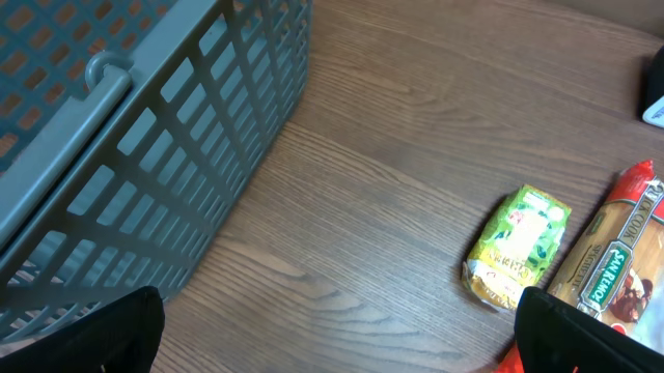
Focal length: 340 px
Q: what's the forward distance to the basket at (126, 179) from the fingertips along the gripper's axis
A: I'd say 0.101 metres.
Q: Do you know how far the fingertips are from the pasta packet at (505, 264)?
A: approx 0.309 metres
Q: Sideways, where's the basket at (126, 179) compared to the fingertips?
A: That's 0.117 metres left.
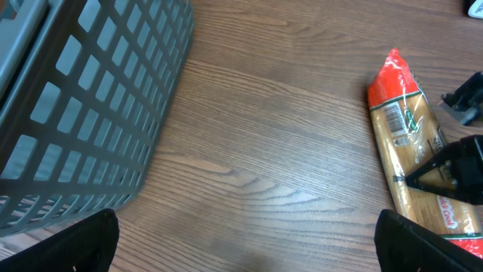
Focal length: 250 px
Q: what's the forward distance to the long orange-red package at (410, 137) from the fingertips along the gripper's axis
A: I'd say 0.217 metres.
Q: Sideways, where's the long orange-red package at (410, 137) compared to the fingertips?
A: That's 0.221 metres right.
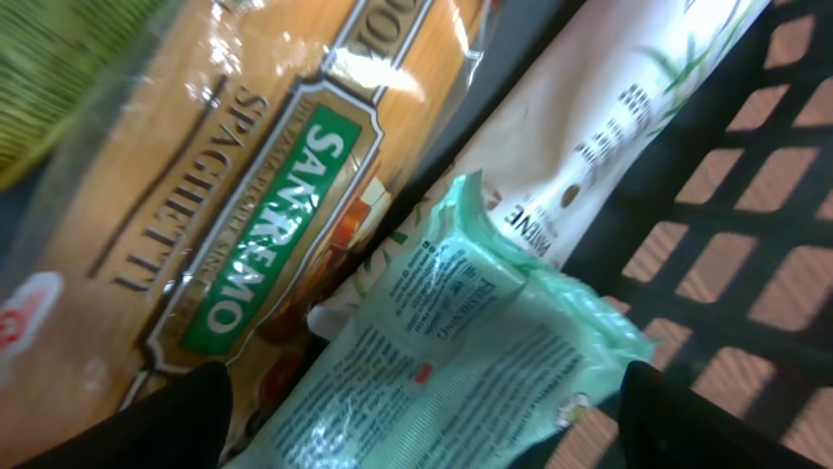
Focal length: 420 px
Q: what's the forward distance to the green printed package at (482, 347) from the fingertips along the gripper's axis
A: I'd say 0.016 metres.
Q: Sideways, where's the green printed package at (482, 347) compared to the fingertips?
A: That's 0.018 metres right.
